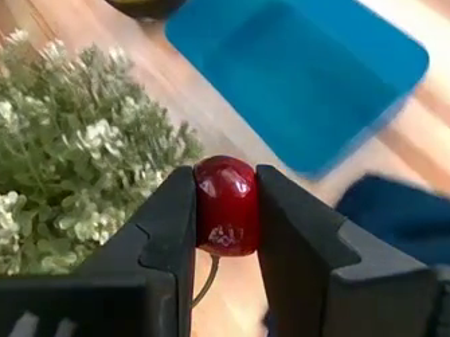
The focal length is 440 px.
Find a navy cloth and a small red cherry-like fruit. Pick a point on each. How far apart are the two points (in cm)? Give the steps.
Navy cloth: at (437, 230), depth ≈ 29.4 cm
Small red cherry-like fruit: at (225, 176), depth ≈ 9.9 cm
Difference across the image ≈ 17.3 cm
Depth difference = 29.4 − 9.9 = 19.5 cm
Straight-line distance = √(difference across the image² + depth difference²) = √(17.3² + 19.5²) = 26.1 cm
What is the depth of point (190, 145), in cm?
27.6
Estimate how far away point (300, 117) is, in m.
0.379
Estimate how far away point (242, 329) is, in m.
0.334
